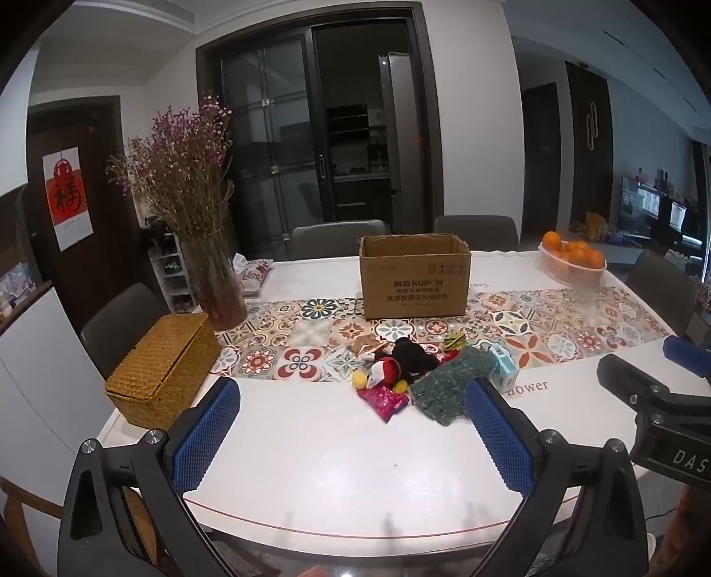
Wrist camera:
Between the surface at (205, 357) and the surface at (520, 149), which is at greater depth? surface at (520, 149)
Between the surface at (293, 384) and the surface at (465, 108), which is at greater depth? surface at (465, 108)
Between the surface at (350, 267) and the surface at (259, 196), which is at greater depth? surface at (259, 196)
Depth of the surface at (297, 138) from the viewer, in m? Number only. 1.58
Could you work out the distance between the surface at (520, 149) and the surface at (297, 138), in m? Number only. 1.50
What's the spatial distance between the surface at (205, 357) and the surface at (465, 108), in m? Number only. 1.82
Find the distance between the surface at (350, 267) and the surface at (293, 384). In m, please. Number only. 0.51
